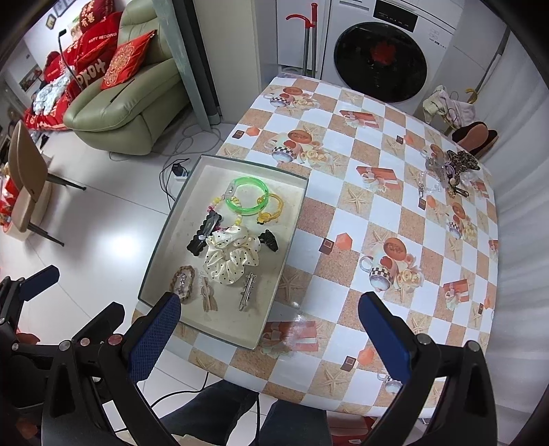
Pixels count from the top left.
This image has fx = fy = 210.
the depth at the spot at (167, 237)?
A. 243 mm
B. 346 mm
B. 346 mm
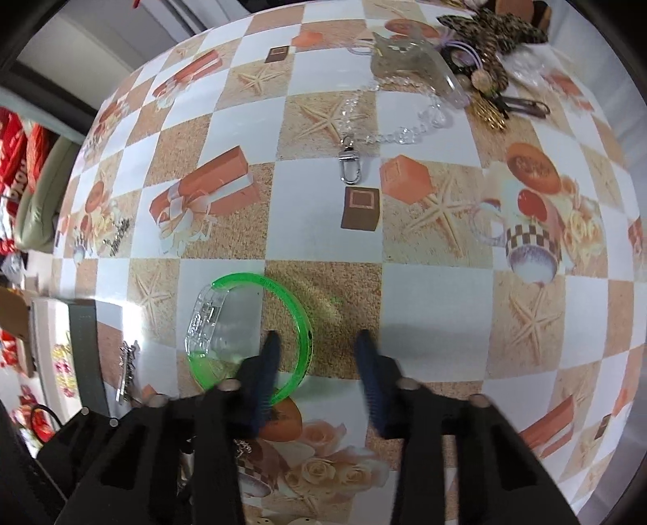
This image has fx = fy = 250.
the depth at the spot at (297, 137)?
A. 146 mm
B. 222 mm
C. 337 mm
A. 146 mm
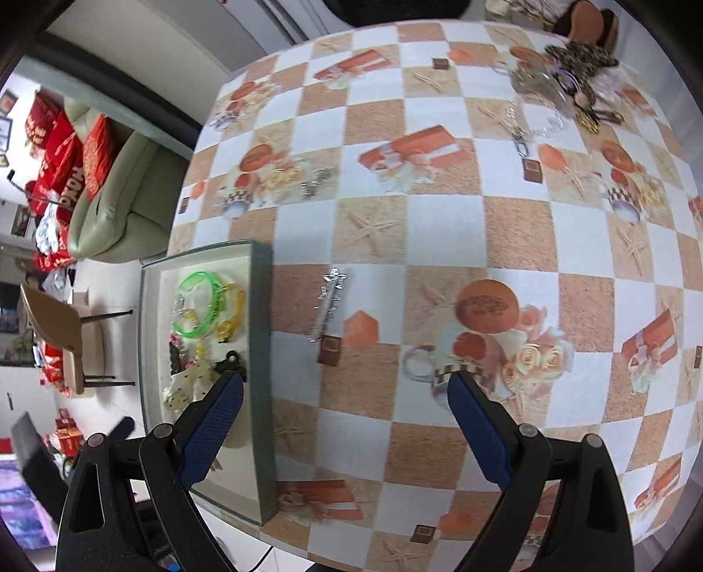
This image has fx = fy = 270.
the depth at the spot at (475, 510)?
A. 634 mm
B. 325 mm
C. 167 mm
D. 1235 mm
C. 167 mm
